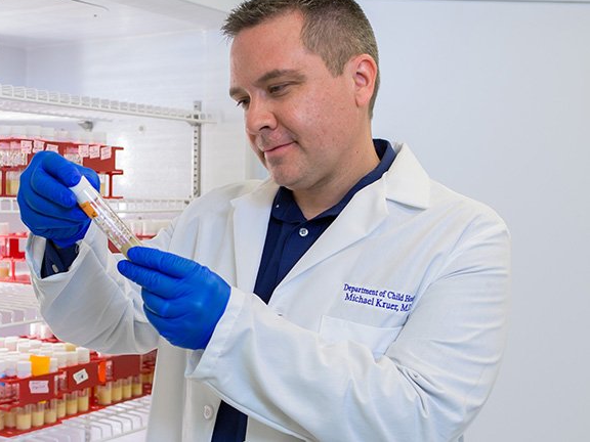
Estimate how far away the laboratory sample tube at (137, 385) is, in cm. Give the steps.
Edges: (137, 374), (137, 397)
Physical span ≈ 7.8 cm
Span in the image = 397 − 374 = 23 px
Focal length ≈ 770 px
Distance from the camera = focal length × physical span ÷ span in the image = 770 × 7.8 ÷ 23 = 261.1 cm
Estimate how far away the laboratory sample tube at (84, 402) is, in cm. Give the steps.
Edges: (84, 388), (83, 412)
Physical span ≈ 7.5 cm
Span in the image = √((84 − 83)² + (412 − 388)²) = 24 px
Distance from the camera = focal length × physical span ÷ span in the image = 770 × 7.5 ÷ 24 = 240.6 cm
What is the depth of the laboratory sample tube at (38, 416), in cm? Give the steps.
Edges: (38, 402), (38, 427)
Physical span ≈ 7.2 cm
Span in the image = 427 − 402 = 25 px
Distance from the camera = focal length × physical span ÷ span in the image = 770 × 7.2 ÷ 25 = 221.8 cm
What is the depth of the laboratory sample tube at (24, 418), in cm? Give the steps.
Edges: (25, 405), (25, 431)
Physical span ≈ 7.3 cm
Span in the image = 431 − 405 = 26 px
Distance from the camera = focal length × physical span ÷ span in the image = 770 × 7.3 ÷ 26 = 216.2 cm
